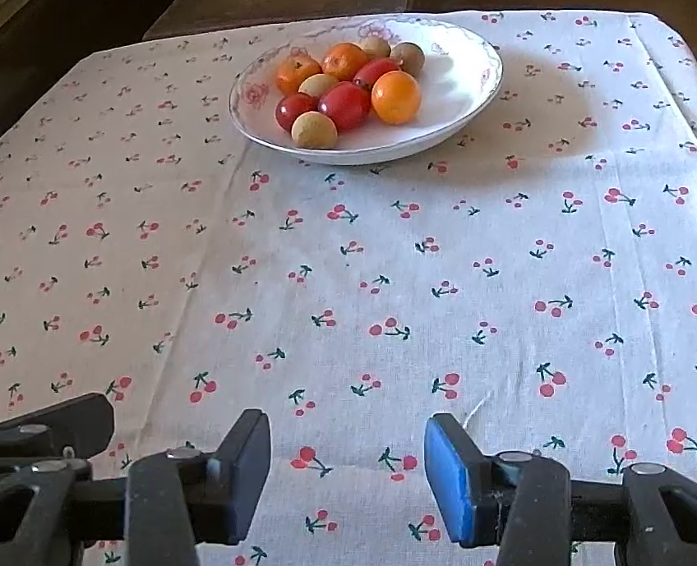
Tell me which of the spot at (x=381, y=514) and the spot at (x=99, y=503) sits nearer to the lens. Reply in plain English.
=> The spot at (x=99, y=503) is nearer.
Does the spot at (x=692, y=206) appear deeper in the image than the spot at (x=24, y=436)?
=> yes
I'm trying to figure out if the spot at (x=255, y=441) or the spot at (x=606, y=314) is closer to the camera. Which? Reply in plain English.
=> Pretty sure it's the spot at (x=255, y=441).
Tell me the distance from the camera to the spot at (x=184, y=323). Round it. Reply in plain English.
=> 31 centimetres, roughly.
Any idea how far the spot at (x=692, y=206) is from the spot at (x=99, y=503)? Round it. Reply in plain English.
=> 33 centimetres or so.
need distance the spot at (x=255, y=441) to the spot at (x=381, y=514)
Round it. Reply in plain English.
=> About 13 centimetres, straight-line.
